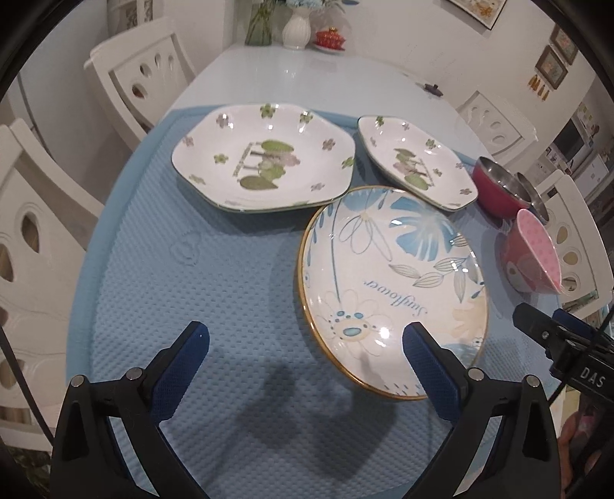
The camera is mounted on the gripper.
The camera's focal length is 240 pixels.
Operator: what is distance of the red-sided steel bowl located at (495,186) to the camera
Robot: Approximately 246 mm
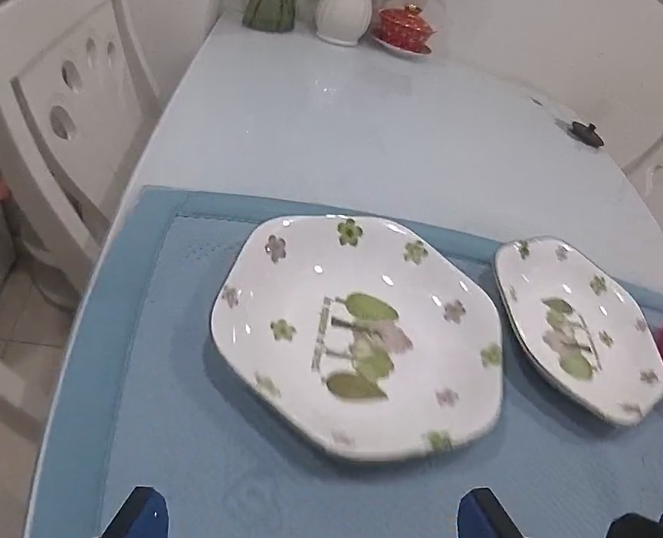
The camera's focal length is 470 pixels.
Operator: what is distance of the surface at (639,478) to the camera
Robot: Approximately 291 mm
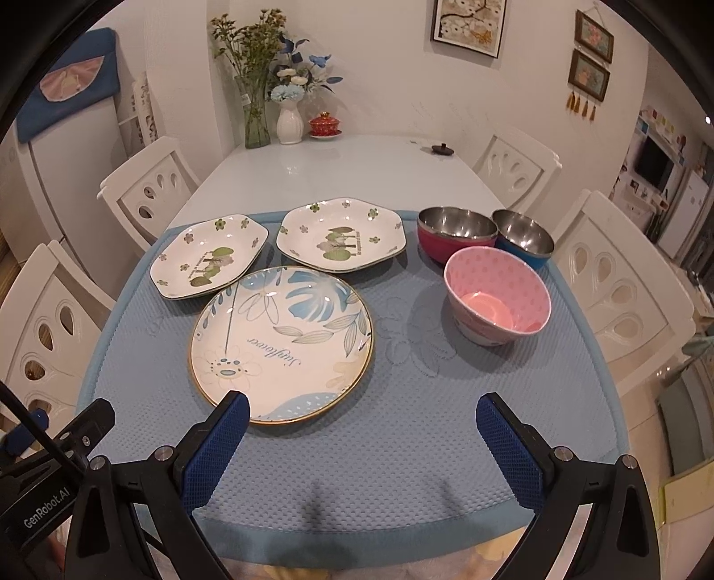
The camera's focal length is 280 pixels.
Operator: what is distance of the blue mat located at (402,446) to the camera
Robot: Approximately 231 mm
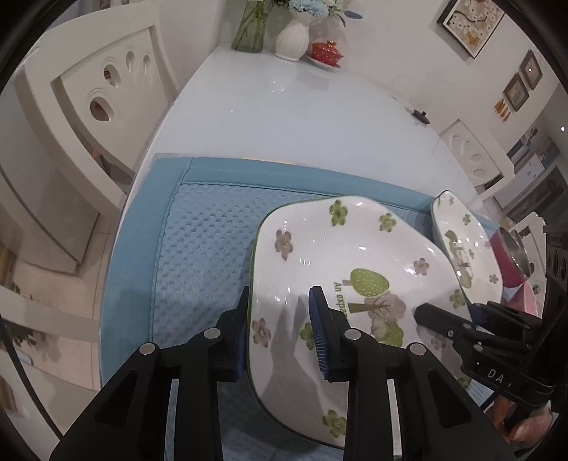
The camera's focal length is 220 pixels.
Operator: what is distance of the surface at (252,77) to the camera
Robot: Approximately 332 mm
